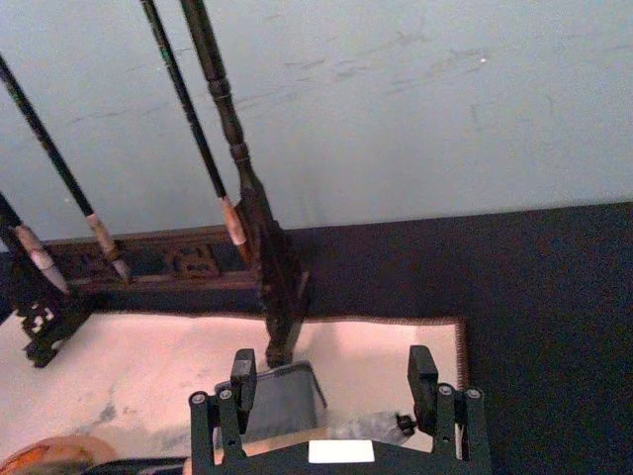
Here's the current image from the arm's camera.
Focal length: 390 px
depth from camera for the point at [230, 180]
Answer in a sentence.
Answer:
The depth is 47.6 cm.
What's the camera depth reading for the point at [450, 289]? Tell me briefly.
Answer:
33.6 cm.
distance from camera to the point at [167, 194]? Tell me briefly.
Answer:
51.3 cm, roughly.
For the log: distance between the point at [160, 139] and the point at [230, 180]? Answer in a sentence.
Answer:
It comes to 9.6 cm.
